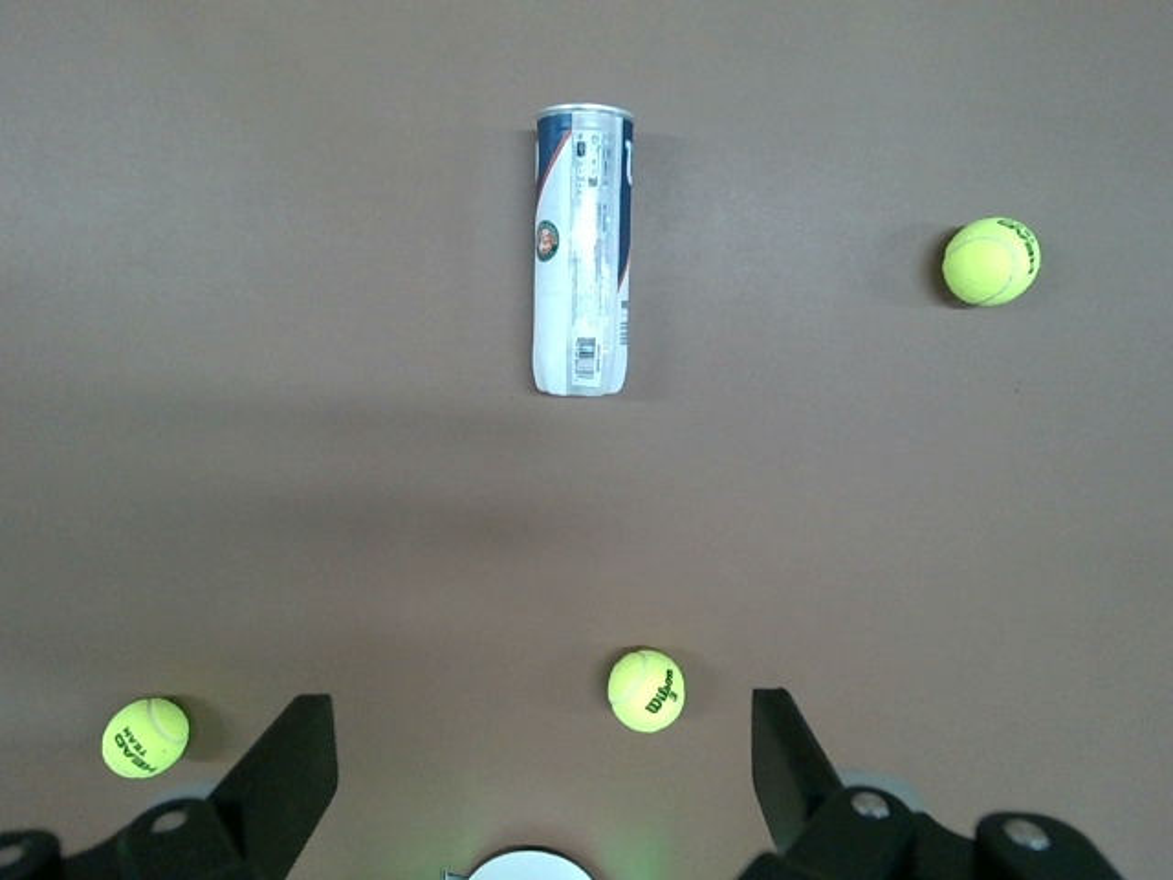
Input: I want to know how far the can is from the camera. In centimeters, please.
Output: 52.3cm
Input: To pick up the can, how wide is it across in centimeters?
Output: 7.6cm
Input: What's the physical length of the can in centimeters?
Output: 21.1cm
